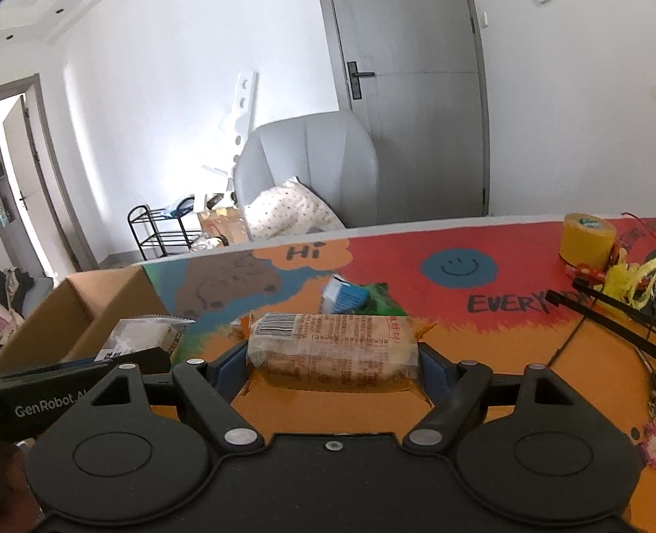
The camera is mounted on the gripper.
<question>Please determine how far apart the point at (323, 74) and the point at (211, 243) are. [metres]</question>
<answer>Looks like 1.200 m.</answer>
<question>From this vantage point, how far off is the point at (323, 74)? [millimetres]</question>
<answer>The camera is 1572 mm from the point at (323, 74).</answer>
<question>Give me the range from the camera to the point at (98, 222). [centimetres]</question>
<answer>232.9 cm.</answer>
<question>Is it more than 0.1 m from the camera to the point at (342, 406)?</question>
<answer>yes</answer>
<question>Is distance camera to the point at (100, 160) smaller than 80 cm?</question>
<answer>no</answer>
